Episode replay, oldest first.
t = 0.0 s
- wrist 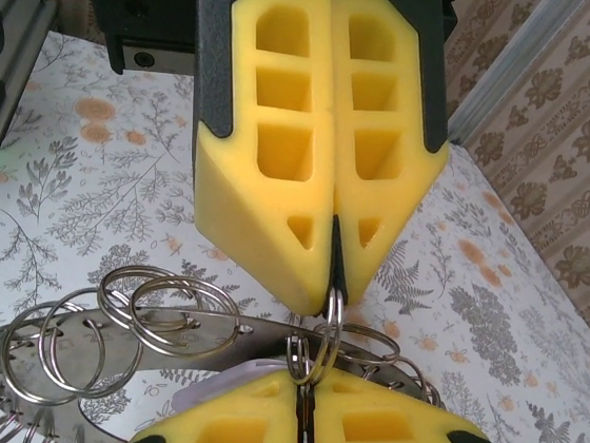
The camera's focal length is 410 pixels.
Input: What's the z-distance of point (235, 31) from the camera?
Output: about 7.6 cm
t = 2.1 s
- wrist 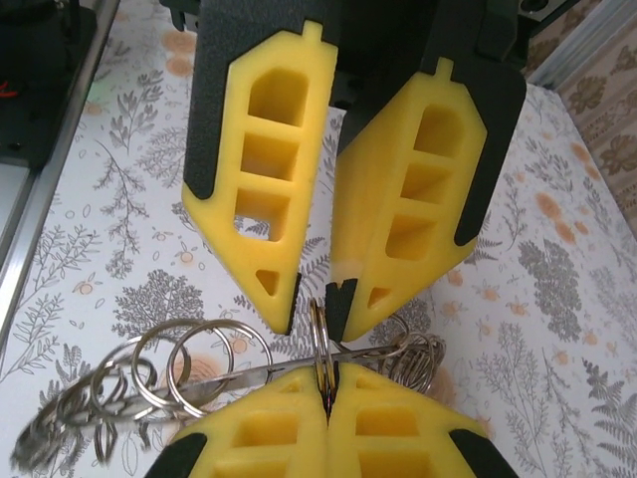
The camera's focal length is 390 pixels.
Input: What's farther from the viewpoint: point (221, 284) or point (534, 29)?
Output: point (221, 284)
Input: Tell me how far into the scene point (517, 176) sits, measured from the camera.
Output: about 52.2 cm
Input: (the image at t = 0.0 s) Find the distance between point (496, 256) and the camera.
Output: about 57.6 cm
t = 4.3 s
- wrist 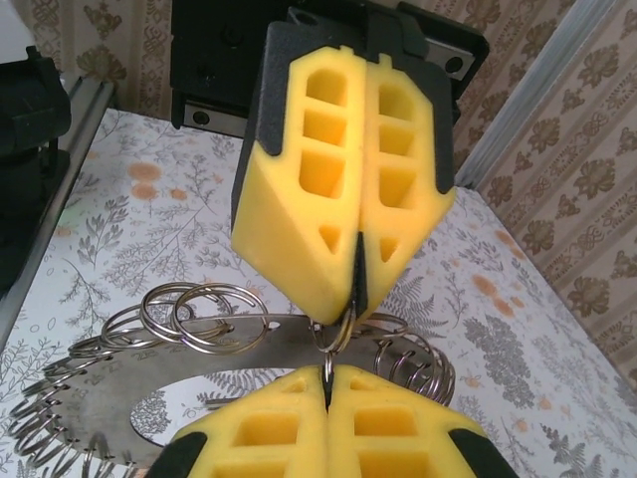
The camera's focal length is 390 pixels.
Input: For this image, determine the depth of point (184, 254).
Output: about 41.3 cm
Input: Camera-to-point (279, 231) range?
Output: about 8.6 cm
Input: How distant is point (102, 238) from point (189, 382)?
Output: about 18.0 cm
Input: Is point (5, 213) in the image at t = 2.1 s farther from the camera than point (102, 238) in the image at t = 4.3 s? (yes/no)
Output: no
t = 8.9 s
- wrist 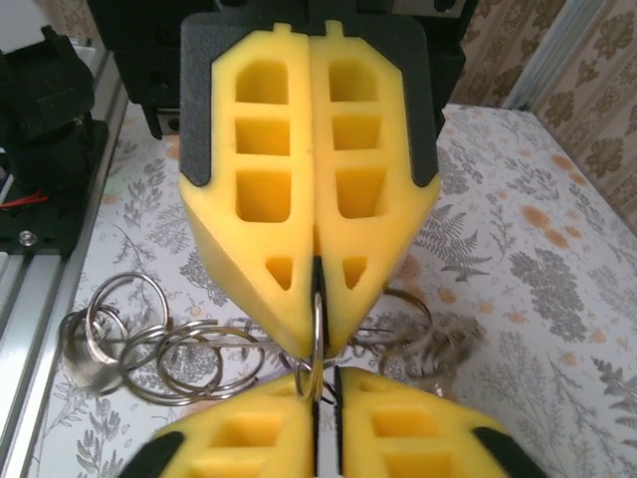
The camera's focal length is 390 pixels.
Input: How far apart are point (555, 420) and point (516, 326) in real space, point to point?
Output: about 9.5 cm
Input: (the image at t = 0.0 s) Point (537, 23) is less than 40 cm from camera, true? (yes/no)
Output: no
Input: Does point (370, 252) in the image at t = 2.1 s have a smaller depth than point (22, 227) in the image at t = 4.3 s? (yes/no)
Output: yes
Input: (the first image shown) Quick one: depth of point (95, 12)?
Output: about 10.6 cm
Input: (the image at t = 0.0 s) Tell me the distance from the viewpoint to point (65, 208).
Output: about 34.8 cm
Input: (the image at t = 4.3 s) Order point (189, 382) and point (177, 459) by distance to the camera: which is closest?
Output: point (177, 459)
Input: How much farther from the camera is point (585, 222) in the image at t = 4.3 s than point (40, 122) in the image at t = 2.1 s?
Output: 33.6 cm
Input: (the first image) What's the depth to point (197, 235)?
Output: about 38.5 cm
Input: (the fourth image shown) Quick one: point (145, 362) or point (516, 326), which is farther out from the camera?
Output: point (516, 326)
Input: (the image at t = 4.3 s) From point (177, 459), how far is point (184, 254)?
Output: about 37.7 cm
